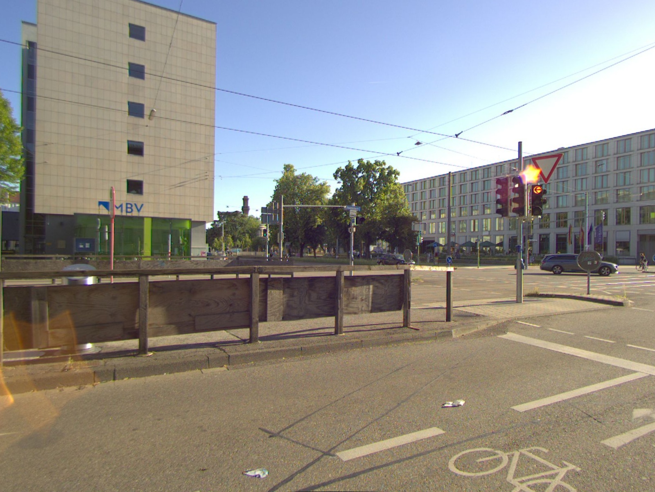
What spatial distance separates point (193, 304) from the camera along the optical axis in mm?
5414

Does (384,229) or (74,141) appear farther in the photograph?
(384,229)

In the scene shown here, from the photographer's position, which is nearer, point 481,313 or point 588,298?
point 481,313

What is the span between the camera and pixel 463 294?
1299 cm

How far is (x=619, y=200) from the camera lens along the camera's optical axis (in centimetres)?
7363

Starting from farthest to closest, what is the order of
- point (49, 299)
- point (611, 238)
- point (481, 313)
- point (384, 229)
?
point (611, 238)
point (384, 229)
point (481, 313)
point (49, 299)

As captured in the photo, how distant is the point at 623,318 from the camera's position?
872 centimetres

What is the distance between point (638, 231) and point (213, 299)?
89.0 m

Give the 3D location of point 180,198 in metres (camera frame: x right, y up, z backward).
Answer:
(-13.72, 4.28, -38.03)

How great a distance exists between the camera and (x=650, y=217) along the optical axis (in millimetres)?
69408

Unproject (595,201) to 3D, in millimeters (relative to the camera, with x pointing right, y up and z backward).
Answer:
(52169, 8356, -77349)

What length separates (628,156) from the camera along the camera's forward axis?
72.5 metres

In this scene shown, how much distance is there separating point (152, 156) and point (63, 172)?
23.0 feet

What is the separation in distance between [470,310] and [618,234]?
82015 millimetres

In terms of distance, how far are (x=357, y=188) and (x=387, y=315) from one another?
58.9m

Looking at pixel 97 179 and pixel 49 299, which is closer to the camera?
pixel 49 299

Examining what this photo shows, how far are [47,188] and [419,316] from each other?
35.4 meters

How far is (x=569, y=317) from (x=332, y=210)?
61.7 m

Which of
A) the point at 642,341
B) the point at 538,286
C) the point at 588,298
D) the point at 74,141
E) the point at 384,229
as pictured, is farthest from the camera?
the point at 384,229

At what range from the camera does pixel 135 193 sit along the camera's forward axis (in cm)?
3623

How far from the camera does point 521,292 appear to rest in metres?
13.6

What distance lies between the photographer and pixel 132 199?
36105 mm

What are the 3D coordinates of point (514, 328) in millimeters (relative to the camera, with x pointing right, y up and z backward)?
(3585, -1509, -7624)
